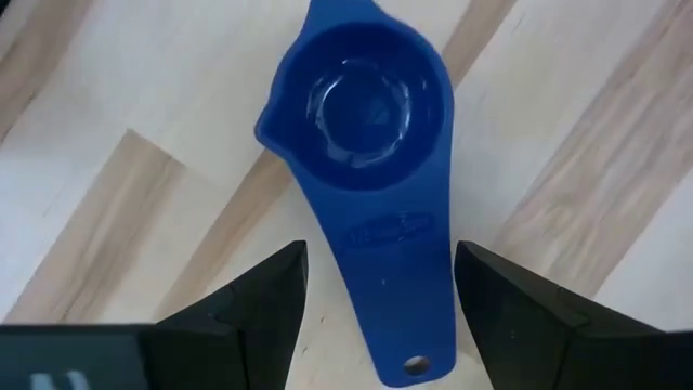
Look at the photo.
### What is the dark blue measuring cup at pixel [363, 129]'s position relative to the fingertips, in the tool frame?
left by 0.6 cm, up by 3.5 cm, forward by 2.3 cm

